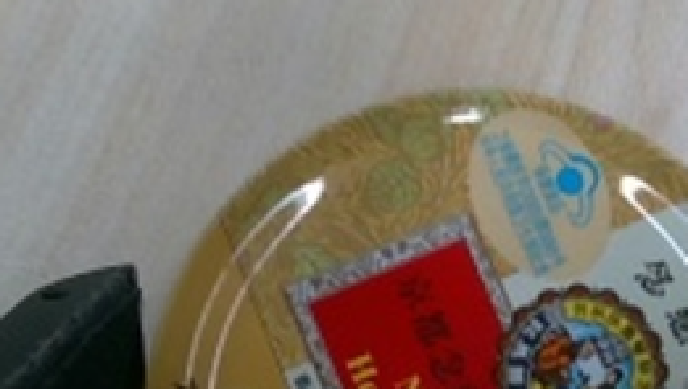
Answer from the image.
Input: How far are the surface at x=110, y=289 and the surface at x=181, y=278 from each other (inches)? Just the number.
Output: 0.3
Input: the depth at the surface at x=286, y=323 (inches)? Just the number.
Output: 3.3
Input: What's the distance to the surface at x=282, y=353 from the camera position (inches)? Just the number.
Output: 3.3
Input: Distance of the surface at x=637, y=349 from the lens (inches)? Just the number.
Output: 3.3
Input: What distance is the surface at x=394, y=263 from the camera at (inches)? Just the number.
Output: 3.4
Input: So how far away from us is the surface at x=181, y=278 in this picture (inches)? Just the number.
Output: 3.4
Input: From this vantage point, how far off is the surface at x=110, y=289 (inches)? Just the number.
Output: 3.4
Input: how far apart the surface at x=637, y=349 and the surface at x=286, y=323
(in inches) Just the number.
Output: 1.5
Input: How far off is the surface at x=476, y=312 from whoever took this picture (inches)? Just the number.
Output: 3.3
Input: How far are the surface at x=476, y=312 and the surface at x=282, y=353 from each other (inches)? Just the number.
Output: 0.8
